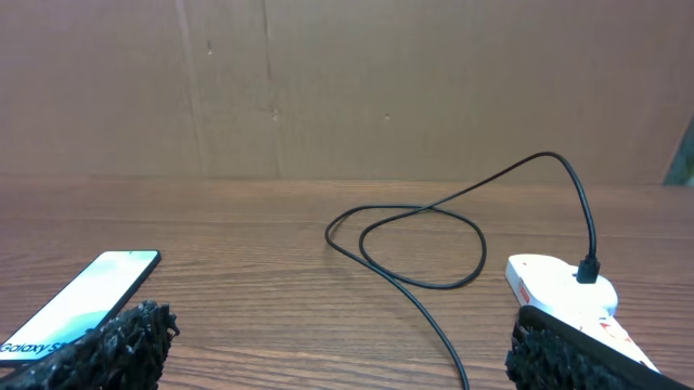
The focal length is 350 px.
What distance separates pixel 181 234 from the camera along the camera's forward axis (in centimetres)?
48.4

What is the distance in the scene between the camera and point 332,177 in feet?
2.10

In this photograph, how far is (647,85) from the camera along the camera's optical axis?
1.743 ft

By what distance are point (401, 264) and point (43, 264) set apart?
0.43 m

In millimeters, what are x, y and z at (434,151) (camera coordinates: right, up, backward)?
(155, 73, -604)

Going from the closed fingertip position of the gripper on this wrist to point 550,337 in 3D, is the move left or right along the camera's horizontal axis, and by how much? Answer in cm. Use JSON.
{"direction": "right", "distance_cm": 4.7}

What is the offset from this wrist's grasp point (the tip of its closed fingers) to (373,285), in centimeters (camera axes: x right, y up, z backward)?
(3.2, -6.5, -28.6)

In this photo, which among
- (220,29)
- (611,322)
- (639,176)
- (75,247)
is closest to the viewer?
(611,322)

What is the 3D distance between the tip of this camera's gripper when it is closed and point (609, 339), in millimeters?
265

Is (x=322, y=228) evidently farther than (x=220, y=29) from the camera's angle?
No

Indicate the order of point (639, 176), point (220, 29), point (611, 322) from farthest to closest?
point (639, 176) > point (220, 29) > point (611, 322)

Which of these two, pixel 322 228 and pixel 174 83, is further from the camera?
pixel 174 83

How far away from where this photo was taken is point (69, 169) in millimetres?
687

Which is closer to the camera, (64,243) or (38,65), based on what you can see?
(64,243)

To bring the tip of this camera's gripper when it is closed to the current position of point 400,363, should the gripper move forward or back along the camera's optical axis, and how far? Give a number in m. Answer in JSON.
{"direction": "forward", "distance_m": 0.197}

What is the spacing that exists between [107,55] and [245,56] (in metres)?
0.24

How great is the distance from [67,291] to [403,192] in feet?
1.51

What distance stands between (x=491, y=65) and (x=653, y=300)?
1.211ft

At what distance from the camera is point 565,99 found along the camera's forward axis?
1.806 ft

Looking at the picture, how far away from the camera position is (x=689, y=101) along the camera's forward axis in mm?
536

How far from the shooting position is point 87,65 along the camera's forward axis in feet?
1.96

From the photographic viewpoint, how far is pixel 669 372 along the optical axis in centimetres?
27.9

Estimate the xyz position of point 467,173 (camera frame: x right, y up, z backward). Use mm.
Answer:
(217, 34, -616)

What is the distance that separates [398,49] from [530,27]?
0.19 meters

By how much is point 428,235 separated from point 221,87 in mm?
416

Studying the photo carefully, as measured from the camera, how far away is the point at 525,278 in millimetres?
320

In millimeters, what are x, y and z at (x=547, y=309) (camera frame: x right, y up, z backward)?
(165, -94, -284)
